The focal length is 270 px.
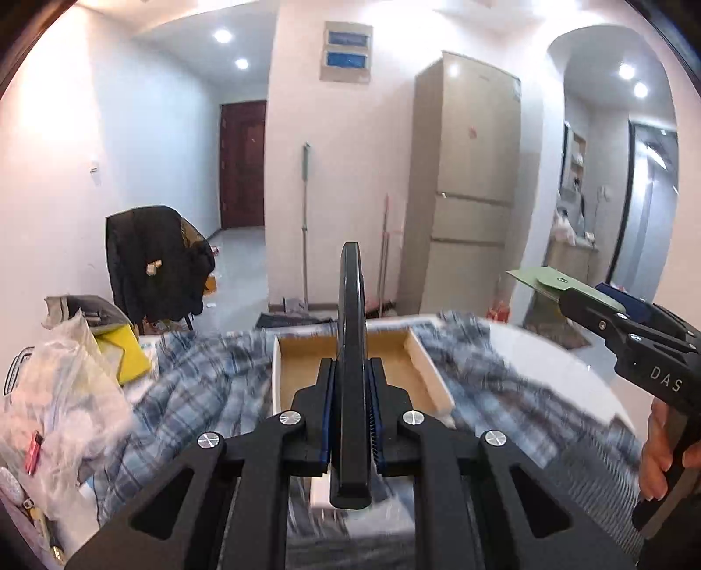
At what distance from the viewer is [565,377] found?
421 millimetres

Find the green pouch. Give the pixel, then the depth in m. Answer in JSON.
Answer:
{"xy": [543, 279], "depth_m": 0.169}

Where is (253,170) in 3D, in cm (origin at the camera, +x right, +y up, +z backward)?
(-153.6, 198.7, -375.5)

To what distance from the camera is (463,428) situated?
0.34 m

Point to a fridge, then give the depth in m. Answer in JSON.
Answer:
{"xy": [473, 176], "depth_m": 1.225}

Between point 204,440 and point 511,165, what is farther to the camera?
point 511,165

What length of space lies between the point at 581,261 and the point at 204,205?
14.526ft

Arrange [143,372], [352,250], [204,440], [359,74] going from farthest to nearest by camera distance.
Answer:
[359,74] → [143,372] → [352,250] → [204,440]

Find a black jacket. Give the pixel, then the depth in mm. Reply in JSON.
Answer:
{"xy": [154, 259], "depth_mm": 1162}

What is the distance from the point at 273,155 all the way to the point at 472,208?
1.24 m

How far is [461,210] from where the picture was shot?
4.308 ft

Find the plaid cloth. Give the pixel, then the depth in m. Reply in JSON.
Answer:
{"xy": [197, 395], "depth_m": 0.333}

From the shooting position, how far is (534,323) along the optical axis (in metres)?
2.03

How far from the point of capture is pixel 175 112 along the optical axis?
1978 millimetres

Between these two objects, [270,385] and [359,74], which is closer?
[270,385]

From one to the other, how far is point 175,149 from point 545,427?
11.526ft

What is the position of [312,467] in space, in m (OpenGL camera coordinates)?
(-0.011, -0.050, -0.067)

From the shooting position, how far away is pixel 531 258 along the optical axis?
5.203ft

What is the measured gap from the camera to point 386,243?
5.354ft

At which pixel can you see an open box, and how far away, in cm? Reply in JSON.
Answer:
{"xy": [430, 364], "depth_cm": 40.7}

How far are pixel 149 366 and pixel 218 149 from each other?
4405 mm

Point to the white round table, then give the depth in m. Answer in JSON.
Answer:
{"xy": [548, 351], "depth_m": 0.504}

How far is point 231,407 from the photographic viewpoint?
1.155 ft
